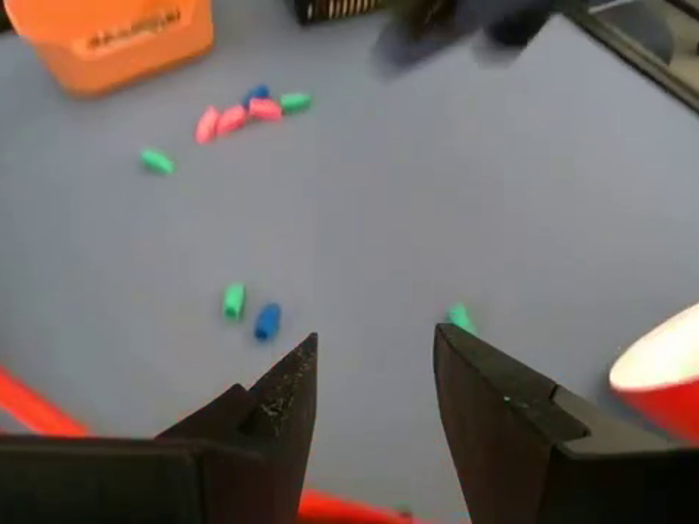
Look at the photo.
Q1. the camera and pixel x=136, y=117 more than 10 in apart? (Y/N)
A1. Y.

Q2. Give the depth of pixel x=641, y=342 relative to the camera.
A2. 10.2 in.

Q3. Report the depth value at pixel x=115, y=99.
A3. 15.0 in.

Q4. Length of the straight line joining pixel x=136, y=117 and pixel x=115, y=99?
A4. 1.3 in.

